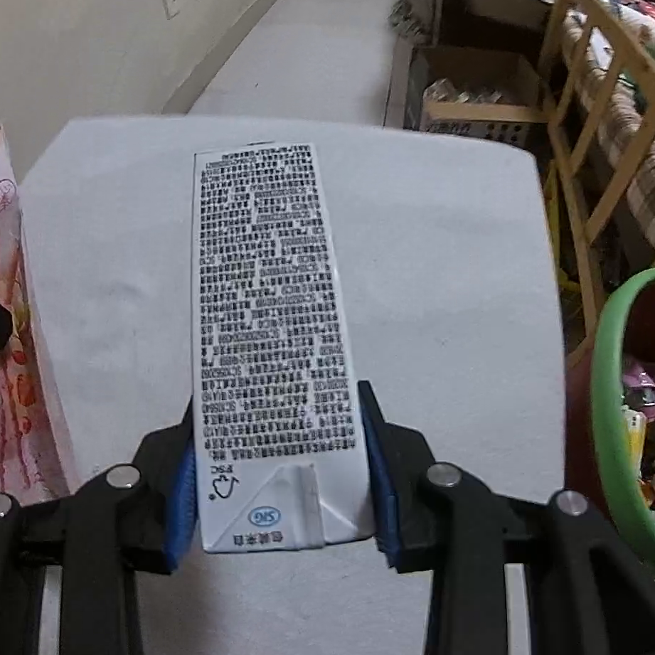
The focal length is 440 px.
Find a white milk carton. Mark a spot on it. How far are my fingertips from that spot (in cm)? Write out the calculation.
Where the fingertips would meet: at (287, 404), depth ~ 12.9 cm
White milk carton: at (269, 292), depth ~ 10.7 cm
Ahead = object depth - fingertip depth = 10.7 - 12.9 = -2.2 cm
Right of the fingertips ~ -0.5 cm
Down from the fingertips ~ -3.4 cm
Total distance = sqrt(ahead**2 + right**2 + down**2) = sqrt((-2.2)**2 + (-0.5)**2 + (-3.4)**2) = 4.1 cm
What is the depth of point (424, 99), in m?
0.874
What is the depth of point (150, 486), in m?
0.077
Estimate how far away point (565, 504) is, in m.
0.063
